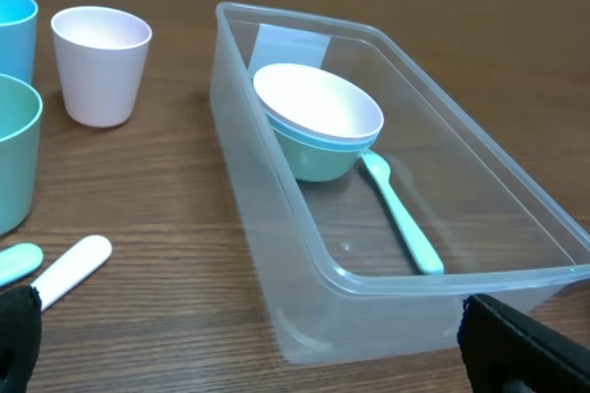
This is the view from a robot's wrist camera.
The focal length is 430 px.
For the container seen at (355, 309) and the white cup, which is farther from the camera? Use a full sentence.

Between the container seen at (355, 309) and the white cup, the greater distance from the camera belongs to the white cup.

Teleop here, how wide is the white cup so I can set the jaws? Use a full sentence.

The real width of the white cup is roughly 0.064 meters.

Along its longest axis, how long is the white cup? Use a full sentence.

The longest visible dimension of the white cup is 0.102 meters.

